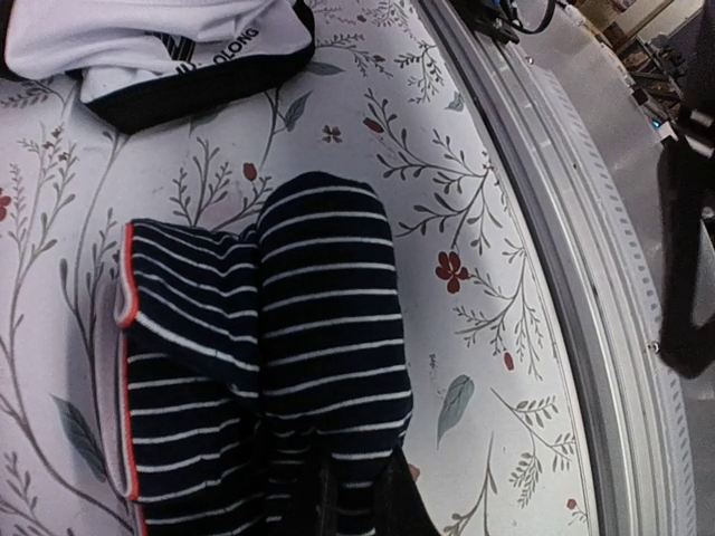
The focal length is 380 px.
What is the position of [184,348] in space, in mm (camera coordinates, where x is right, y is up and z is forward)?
(-34, -17, 70)

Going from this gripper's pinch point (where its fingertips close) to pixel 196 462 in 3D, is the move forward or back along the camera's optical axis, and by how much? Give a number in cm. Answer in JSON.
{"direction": "back", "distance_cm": 2.2}

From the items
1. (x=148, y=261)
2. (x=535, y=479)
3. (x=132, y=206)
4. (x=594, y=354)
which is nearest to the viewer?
(x=148, y=261)

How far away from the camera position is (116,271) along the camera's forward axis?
0.347 feet

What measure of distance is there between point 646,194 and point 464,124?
0.28 meters

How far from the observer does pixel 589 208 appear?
0.24m

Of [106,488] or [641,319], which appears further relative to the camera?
[641,319]

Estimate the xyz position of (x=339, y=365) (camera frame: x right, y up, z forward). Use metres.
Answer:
(-0.003, -0.022, 0.080)

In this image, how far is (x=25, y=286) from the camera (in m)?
0.09

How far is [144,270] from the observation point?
71 millimetres

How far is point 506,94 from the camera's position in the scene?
0.26 m

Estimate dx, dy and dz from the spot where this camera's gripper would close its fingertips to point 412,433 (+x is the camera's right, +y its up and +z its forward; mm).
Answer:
(21, -10, 33)

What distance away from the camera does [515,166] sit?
0.23 meters

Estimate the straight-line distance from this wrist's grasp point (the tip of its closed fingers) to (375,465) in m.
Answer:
0.02

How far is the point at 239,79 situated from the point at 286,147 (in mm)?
36

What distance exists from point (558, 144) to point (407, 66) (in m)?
0.14

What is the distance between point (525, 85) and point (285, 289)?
0.30 metres

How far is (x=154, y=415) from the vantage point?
0.230ft

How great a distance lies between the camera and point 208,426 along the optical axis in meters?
0.08

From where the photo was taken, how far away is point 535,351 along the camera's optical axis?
167 mm

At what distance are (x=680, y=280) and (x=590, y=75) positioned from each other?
481mm

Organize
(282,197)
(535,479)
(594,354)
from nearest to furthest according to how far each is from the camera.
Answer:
(282,197) → (535,479) → (594,354)

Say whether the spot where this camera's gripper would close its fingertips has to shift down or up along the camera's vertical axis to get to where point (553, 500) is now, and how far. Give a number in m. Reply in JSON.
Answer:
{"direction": "down", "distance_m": 0.062}

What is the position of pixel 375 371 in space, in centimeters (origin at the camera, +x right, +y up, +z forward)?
(0.5, -2.4, 8.1)

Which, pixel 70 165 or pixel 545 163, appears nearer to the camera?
pixel 70 165

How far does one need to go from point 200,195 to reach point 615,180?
345 millimetres

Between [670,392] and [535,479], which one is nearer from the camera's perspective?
[535,479]
